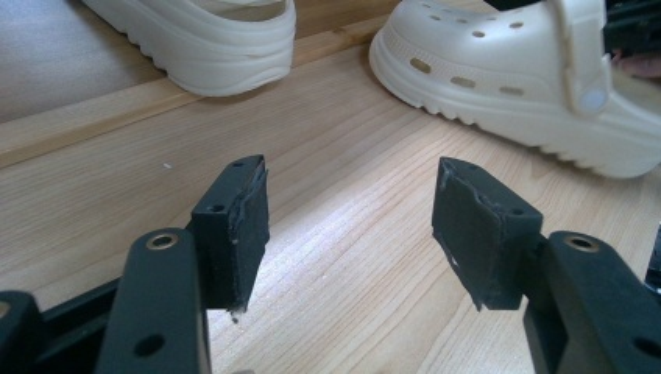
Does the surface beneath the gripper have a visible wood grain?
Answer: Yes, the surface beneath the gripper shows a visible wood grain.
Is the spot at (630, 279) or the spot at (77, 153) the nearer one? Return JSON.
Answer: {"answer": "spot at (630, 279)"}
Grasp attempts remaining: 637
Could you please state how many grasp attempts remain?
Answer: There are 637 grasp attempts remaining.
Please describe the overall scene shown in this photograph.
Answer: The photograph looks past two dark gripper fingers towards a light-coloured wooden surface. Off-white clog-style footwear is visible near the top of the view, with perforations and a strap on the piece at the right. A raised wooden strip runs across the surface in the background.
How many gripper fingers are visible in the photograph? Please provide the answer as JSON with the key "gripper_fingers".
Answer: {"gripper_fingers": 2}
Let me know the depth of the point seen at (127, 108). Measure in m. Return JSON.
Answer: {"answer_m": 0.20}
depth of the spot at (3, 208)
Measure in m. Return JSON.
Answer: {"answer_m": 0.16}
